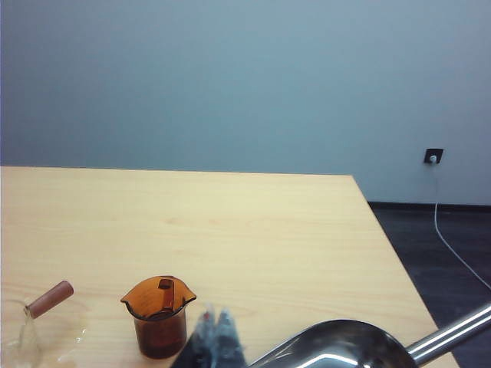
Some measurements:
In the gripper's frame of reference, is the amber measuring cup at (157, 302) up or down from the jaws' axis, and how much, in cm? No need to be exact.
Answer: down: 23
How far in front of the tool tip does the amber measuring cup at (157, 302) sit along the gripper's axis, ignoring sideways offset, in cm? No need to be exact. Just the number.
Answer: 19
